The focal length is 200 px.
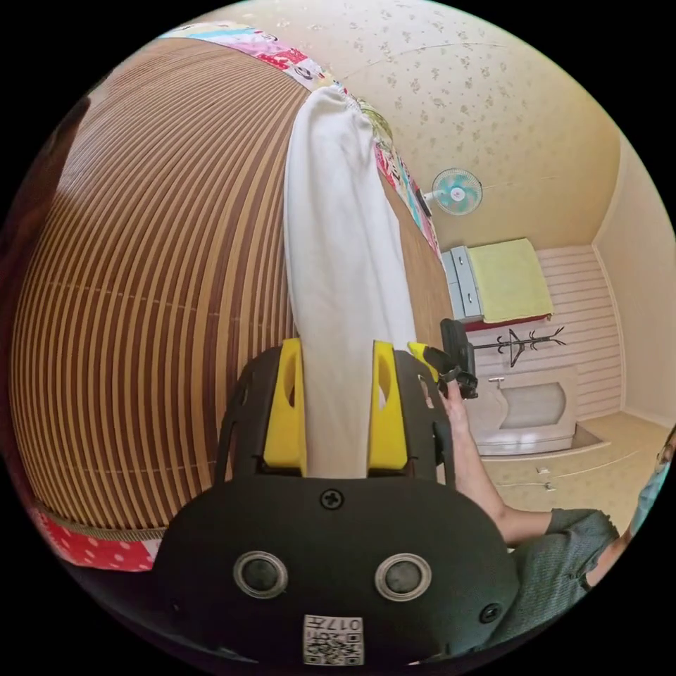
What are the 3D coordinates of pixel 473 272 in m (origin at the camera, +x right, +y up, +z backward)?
(1.901, 1.045, -2.368)

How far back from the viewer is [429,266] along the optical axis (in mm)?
1114

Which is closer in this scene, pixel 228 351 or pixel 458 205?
pixel 228 351

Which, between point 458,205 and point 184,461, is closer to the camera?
point 184,461

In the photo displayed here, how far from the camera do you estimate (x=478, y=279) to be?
2408 mm

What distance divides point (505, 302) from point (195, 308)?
324.0 cm

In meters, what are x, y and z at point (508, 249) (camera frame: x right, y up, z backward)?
(2.526, 1.453, -2.148)

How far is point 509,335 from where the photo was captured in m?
2.36

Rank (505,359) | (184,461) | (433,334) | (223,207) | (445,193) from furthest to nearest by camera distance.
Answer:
(505,359), (445,193), (433,334), (223,207), (184,461)

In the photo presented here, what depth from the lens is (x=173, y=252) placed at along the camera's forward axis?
0.428 ft

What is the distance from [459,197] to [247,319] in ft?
6.83

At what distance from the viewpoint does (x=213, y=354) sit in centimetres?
16.0

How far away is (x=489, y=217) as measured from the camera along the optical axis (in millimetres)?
1837

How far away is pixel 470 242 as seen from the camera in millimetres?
2407

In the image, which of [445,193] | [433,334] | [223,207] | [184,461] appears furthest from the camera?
[445,193]

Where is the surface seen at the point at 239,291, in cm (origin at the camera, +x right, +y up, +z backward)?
(-10.5, 5.6, -18.6)

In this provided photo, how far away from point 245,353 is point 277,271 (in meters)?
0.11

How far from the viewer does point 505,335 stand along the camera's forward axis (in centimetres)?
240.4

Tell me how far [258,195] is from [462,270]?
3033 millimetres

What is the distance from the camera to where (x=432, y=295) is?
1.01 metres

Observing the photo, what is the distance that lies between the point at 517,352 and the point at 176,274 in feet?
11.60

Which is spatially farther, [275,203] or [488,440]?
[488,440]

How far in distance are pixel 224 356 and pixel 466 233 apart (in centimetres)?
324.1
